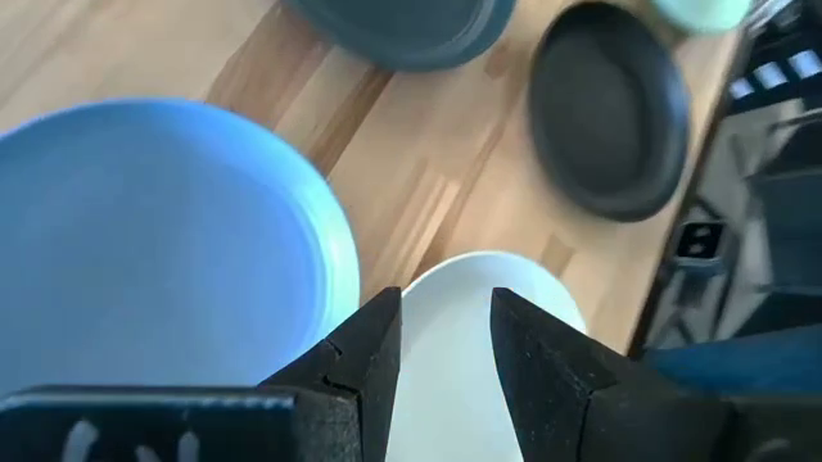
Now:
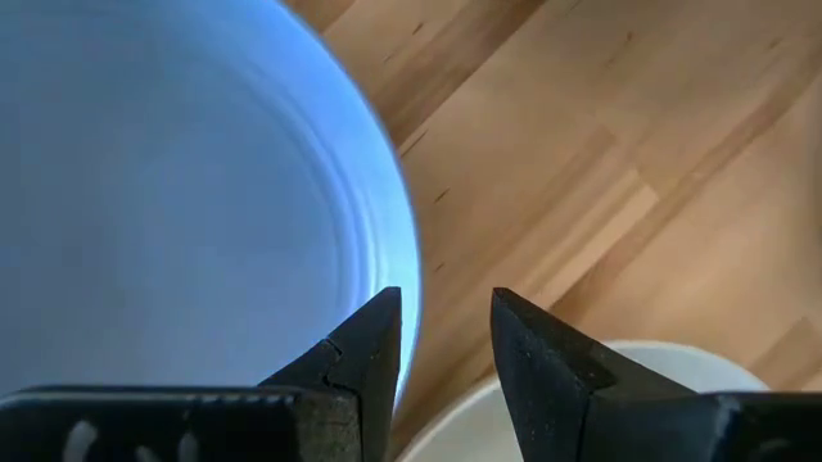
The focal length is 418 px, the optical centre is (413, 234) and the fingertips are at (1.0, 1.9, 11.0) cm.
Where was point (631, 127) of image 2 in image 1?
[434, 154]
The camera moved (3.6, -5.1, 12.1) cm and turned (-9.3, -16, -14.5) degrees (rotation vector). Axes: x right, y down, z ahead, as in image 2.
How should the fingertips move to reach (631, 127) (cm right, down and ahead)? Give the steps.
In image 1: (434, 154)
Lens distortion: too large to triangulate
Estimated depth ~ 15.7 cm
Right of the camera = (x - centre x) * depth / focal length = (631 - 413) * 15.7 / 418 = 8.2 cm
Down from the camera = (y - centre y) * depth / focal length = (127 - 234) * 15.7 / 418 = -4.0 cm
Offset = (right, down, depth) - fingertips = (8.2, -4.0, 15.7) - (1.0, 1.9, 11.0) = (7.2, -5.9, 4.7) cm
Between the fingers? no
